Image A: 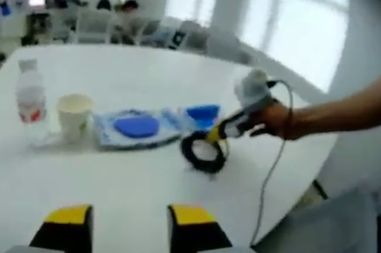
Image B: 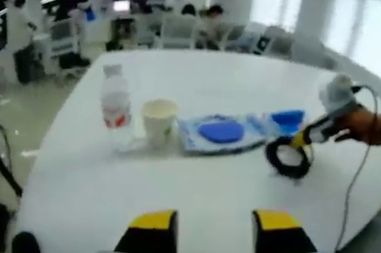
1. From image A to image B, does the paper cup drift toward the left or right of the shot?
right
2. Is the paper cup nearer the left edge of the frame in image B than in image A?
no
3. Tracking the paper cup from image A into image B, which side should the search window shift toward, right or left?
right
